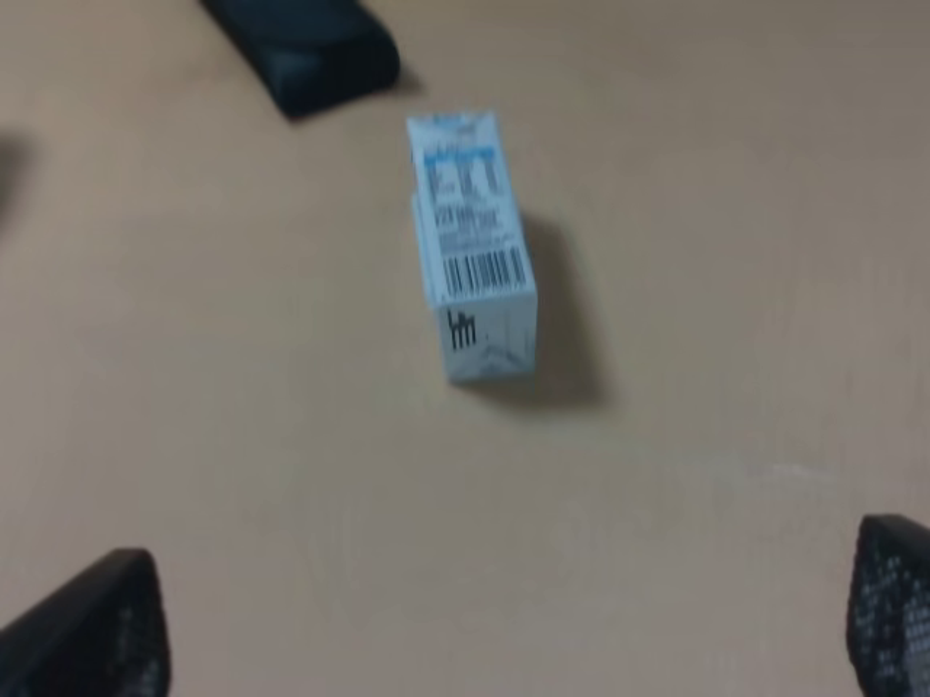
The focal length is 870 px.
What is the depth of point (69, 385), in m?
0.416
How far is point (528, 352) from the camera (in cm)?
40.1
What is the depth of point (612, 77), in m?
0.534
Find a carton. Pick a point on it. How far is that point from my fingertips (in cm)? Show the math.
Where the fingertips would meet: pixel (495, 578), depth ≈ 12.0 cm
Carton: pixel (474, 247), depth ≈ 37.0 cm
Forward = object depth − fingertip depth = 37.0 − 12.0 = 25.0 cm
Right of the fingertips ≈ 0.1 cm
Down from the fingertips ≈ -7.6 cm
Straight-line distance = √(forward² + right² + down²) = √(25.0² + 0.1² + (-7.6)²) = 26.1 cm
